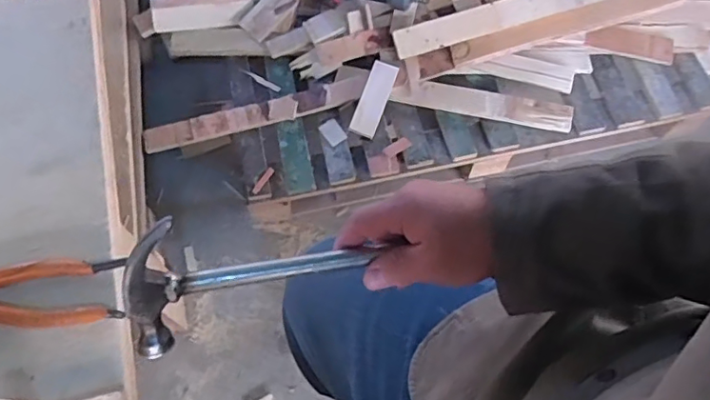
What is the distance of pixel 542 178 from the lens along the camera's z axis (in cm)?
38.1

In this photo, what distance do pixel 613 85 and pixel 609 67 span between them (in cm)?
4.0

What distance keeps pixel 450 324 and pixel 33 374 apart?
0.34 metres

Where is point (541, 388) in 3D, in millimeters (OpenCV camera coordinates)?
(132, 133, 399)

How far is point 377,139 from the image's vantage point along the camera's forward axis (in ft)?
3.51

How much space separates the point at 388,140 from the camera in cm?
106.7

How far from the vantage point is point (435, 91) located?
108.8cm

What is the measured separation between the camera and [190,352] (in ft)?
3.36

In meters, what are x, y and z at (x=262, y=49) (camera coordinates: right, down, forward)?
(-0.183, -0.298, 1.095)

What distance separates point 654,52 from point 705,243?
0.93 metres

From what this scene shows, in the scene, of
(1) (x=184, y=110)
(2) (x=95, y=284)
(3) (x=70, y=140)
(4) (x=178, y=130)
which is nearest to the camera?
(2) (x=95, y=284)

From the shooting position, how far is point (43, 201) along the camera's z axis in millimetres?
460

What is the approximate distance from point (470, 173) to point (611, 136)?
30.0 cm

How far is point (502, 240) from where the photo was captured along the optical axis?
14.79 inches

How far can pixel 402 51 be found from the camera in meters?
1.06

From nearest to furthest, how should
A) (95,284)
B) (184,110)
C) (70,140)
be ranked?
1. (95,284)
2. (70,140)
3. (184,110)

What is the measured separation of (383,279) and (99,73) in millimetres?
335

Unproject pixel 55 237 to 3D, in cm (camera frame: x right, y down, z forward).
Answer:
(-24.3, 3.0, 45.1)

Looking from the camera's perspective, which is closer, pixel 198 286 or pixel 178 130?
pixel 198 286

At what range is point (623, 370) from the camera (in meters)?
0.35

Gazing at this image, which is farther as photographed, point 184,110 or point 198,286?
point 184,110

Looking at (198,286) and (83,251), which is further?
(83,251)

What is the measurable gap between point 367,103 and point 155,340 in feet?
2.48
